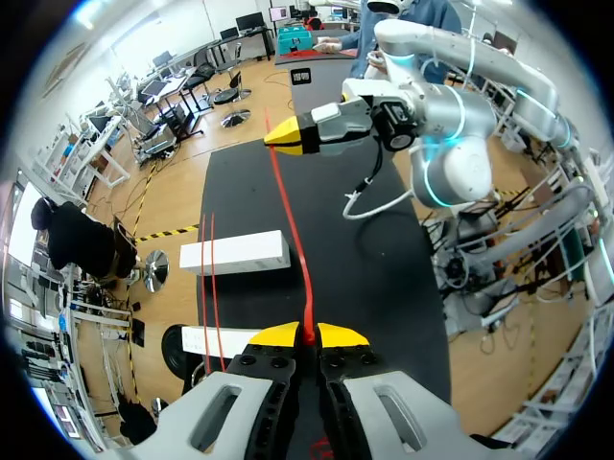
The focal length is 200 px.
- The spot at column 325, row 308 — depth?
- Around 19.4 inches
- How far is the spot at column 390, row 260 from where the picture was taken?
- Around 20.7 inches
- Could you estimate how far the spot at column 466, row 306 is from the camera?
- Around 35.1 inches
- Let me know the depth of the spot at column 386, row 112.
- Around 8.2 inches
- Depth estimate for the spot at column 273, row 288, please.
- Around 20.4 inches
- How far off is the spot at column 449, row 338 from whoever took this picture?
- Around 41.1 inches
- From the camera, how far is the spot at column 423, row 237?
- Around 21.4 inches
- Length of the straight line joining the spot at column 449, row 338 and the spot at column 386, row 112?
- Around 58.4 inches
